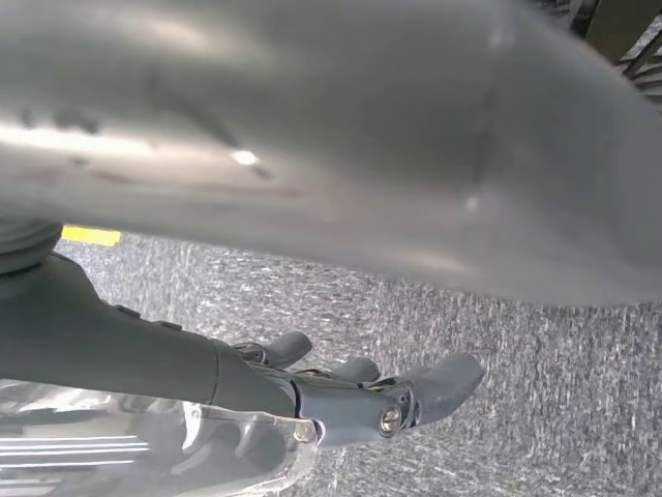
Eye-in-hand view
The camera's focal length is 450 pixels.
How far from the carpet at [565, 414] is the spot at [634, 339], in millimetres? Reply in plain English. Straight-line distance, the spot at [634, 339] to the carpet at [565, 414]: 81 millimetres.
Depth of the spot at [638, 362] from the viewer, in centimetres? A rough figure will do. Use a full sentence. The distance from the camera to the spot at [638, 362] is 32 centimetres.
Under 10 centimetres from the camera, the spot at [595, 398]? nope
